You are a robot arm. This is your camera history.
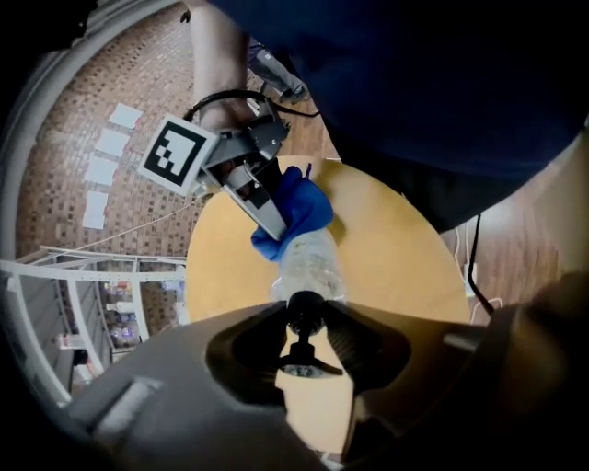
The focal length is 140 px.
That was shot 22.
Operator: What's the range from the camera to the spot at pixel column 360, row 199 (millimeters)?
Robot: ~207 millimeters
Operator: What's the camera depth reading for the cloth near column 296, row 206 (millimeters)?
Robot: ~189 millimeters
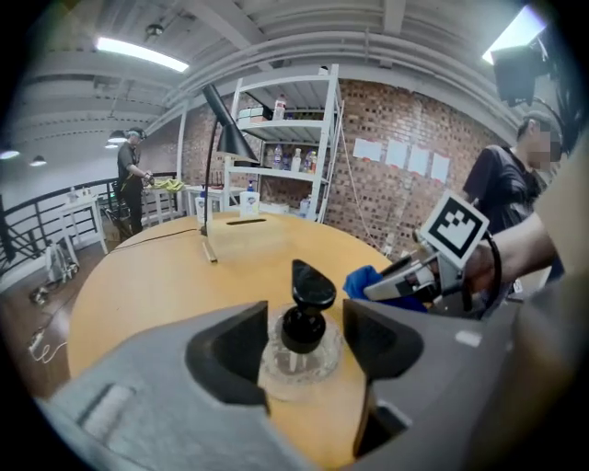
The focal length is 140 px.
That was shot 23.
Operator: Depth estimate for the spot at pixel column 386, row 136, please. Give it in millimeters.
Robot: ~1146 millimeters
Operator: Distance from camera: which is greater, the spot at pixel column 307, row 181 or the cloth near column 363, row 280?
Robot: the spot at pixel column 307, row 181
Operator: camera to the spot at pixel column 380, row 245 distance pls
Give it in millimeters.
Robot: ~1497 millimeters
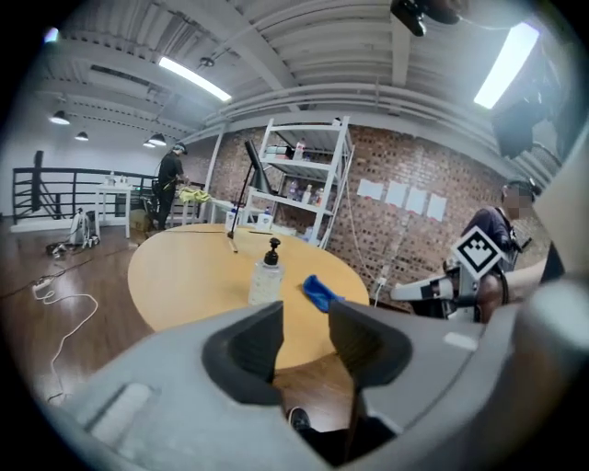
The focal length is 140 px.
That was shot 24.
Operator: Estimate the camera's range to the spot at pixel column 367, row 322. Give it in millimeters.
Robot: ~70 millimeters
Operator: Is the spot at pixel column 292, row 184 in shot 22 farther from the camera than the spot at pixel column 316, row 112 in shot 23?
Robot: no
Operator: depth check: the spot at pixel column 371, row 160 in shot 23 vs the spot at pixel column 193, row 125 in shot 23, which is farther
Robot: the spot at pixel column 193, row 125 in shot 23
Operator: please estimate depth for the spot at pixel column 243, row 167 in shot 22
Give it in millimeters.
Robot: ~134 millimeters
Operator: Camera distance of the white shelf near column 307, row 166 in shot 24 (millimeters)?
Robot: ~1251 millimeters
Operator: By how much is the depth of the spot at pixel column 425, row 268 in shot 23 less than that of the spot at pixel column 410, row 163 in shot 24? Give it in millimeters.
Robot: 1181 millimeters
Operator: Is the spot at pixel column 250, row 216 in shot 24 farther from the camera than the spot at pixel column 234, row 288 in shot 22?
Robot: yes
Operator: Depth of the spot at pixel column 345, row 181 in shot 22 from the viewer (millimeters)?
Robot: ~222 millimeters
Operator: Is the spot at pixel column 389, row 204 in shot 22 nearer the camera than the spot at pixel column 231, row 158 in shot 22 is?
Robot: no
